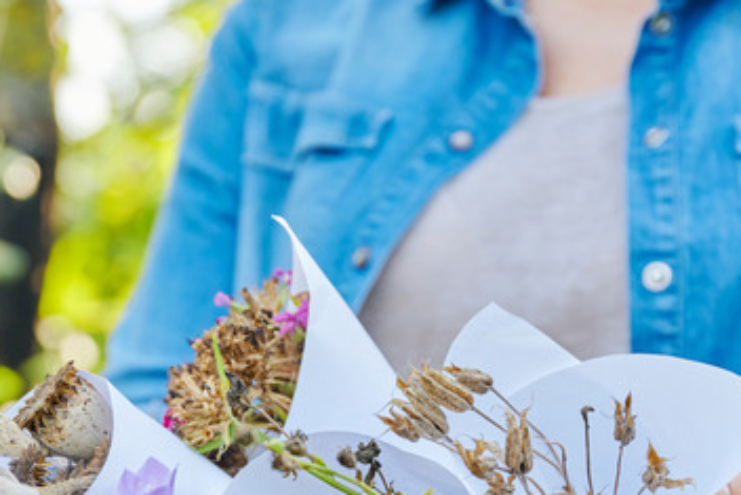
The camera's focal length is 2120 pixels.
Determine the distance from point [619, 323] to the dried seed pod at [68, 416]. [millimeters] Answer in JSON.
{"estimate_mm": 299}

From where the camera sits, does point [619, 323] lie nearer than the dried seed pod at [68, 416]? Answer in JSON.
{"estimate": false}

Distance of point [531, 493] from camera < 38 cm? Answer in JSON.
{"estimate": false}

